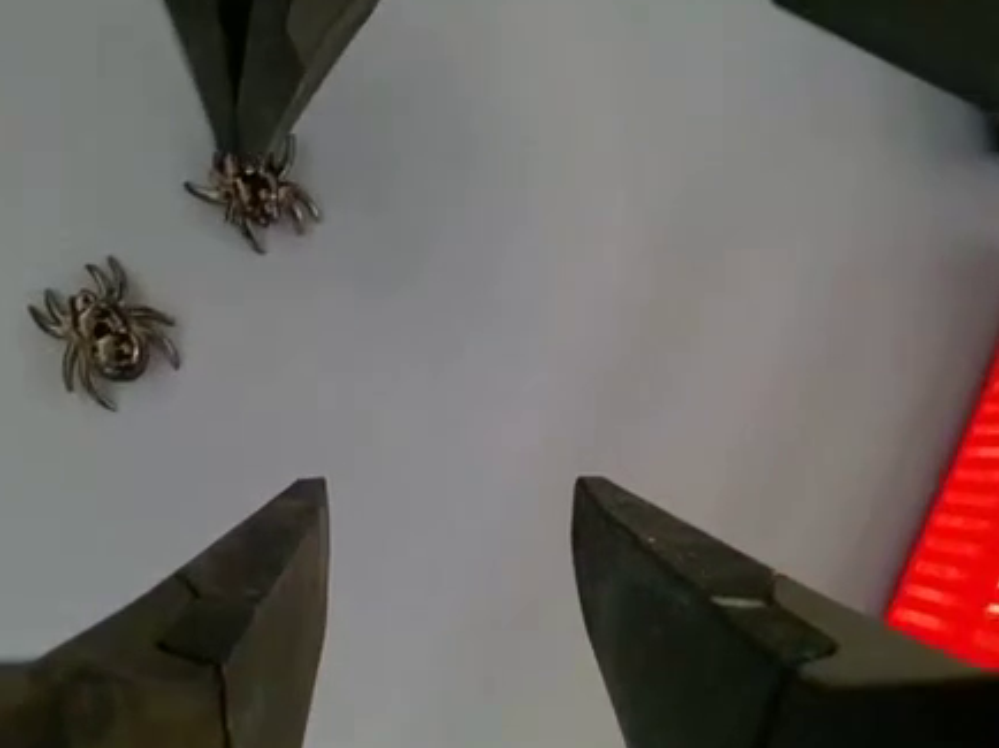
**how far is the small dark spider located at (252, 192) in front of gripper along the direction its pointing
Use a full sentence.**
Ignoring sideways offset, the small dark spider located at (252, 192) is ahead of the fingertips along the gripper's pointing direction by 9 cm.

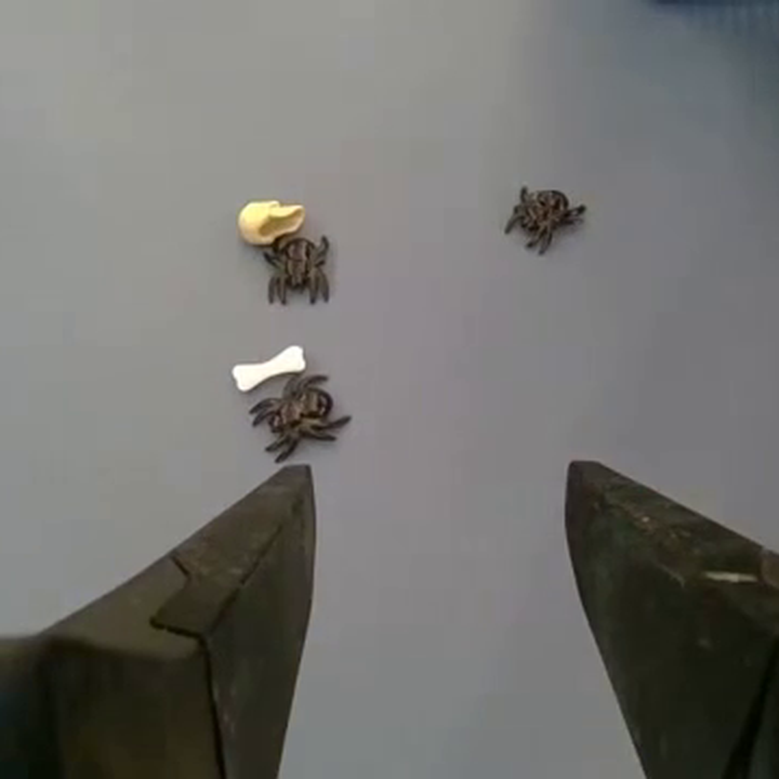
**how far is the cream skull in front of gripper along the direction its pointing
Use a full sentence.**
Ignoring sideways offset, the cream skull is ahead of the fingertips along the gripper's pointing direction by 17 cm.

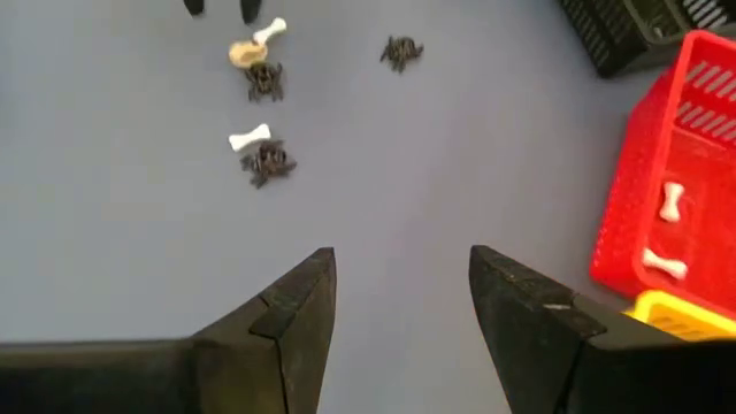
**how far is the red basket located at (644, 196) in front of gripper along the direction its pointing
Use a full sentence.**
Ignoring sideways offset, the red basket located at (644, 196) is ahead of the fingertips along the gripper's pointing direction by 7 cm.

